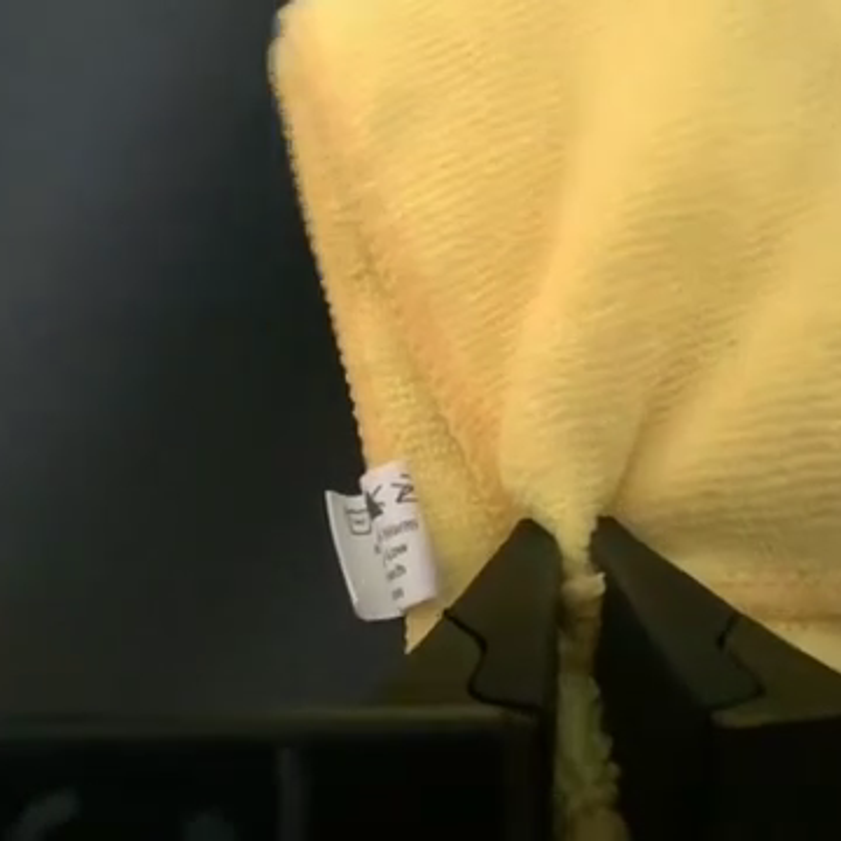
[request] Suppose the towel at (783, 258) gets flicked horizontally so it leaves the picture as soon as possible. Does it go left or right?
[reply] right
[request] Suppose the towel at (783, 258) gets nudged to the left in the picture; would it end up more centred?
[reply] yes
